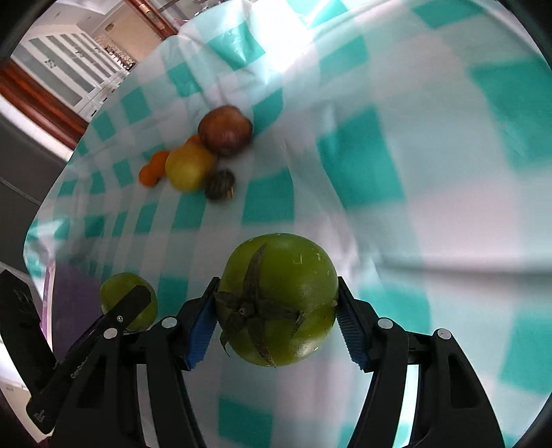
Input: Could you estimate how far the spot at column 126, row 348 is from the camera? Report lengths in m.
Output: 0.058m from the camera.
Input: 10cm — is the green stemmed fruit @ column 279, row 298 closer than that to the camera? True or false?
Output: True.
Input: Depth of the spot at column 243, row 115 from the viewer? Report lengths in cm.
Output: I'd say 22.0cm.
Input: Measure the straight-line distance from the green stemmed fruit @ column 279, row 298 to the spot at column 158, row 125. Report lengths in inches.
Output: Somewhere around 12.9in.
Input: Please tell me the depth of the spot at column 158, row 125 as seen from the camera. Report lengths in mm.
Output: It's about 269mm away.
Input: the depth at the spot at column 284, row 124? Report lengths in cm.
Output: Maybe 19.0cm.
